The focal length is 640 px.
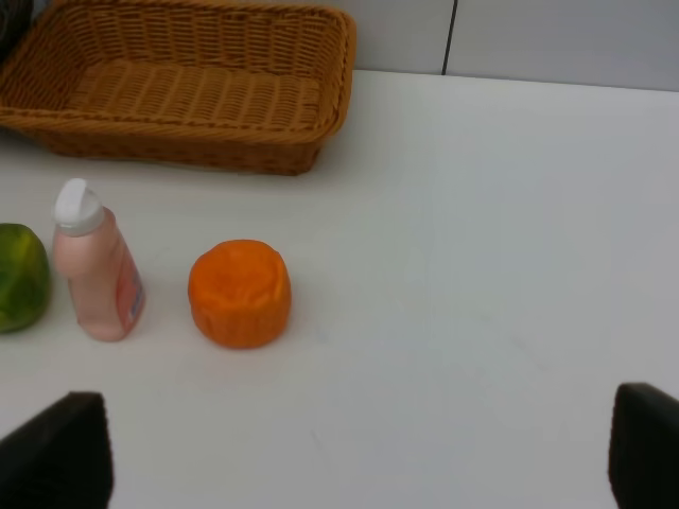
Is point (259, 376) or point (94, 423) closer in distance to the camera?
point (94, 423)

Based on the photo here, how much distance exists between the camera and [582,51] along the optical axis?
23.98 inches

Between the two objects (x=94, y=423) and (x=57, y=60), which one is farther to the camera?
(x=57, y=60)

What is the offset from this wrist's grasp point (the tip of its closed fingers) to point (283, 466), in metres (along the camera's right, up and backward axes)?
(-0.036, -0.090, -0.254)

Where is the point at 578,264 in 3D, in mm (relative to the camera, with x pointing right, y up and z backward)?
(179, -4, -480)

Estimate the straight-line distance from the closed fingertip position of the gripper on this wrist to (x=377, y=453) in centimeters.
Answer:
27.4

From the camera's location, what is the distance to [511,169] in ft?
1.813

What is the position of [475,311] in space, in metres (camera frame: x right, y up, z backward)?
(0.097, -0.037, -0.450)

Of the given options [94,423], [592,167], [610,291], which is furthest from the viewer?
[592,167]

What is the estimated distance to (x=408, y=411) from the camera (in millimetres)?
398

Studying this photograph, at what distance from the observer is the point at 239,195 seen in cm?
52.9

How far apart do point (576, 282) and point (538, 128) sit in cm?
18.4

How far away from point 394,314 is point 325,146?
0.193 metres

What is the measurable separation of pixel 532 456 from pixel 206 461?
0.626 feet

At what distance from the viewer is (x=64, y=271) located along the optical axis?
0.375 meters

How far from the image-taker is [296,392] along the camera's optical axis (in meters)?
0.406

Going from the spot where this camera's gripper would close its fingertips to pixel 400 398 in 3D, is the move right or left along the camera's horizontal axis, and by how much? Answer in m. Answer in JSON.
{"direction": "right", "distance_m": 0.035}

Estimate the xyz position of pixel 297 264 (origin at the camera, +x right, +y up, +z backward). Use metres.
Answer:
(-0.030, -0.004, -0.479)

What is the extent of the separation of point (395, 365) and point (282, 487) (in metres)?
0.106

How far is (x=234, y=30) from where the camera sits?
616 millimetres

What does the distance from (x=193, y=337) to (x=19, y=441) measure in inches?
13.49

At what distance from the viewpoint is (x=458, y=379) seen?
413 mm

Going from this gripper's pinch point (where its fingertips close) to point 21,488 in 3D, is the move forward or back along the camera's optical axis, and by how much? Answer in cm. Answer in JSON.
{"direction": "back", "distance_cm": 2.9}

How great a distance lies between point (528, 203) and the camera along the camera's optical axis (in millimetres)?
524

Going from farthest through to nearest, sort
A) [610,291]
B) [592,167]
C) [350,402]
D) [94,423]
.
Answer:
[592,167]
[610,291]
[350,402]
[94,423]

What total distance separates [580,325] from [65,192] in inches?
13.40

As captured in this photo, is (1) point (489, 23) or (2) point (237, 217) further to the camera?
(1) point (489, 23)
